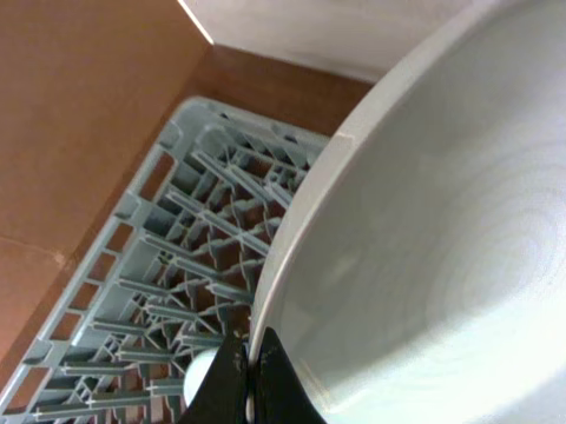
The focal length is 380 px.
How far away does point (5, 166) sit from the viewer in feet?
1.520

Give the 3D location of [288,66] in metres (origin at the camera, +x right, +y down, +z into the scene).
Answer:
(0.006, -0.199, 0.524)

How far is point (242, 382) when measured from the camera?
2.66 inches

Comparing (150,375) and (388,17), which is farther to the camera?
(150,375)

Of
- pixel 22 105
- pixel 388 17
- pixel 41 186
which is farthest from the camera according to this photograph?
pixel 41 186

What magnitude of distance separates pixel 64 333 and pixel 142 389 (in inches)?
4.36

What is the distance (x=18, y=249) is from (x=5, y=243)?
0.063ft

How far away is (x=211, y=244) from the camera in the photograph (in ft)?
1.483

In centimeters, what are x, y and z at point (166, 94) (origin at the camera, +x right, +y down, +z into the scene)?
(-18.6, -18.7, 59.9)

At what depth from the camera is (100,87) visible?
52.2 centimetres

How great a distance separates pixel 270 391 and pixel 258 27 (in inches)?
20.47

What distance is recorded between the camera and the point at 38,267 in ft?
1.769

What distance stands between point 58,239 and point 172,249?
8.59 inches

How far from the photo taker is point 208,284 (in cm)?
44.2

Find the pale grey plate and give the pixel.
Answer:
(467, 236)

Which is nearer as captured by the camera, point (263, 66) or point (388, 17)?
point (388, 17)

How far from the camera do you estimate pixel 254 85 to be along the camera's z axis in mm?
538

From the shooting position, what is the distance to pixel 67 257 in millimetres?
565
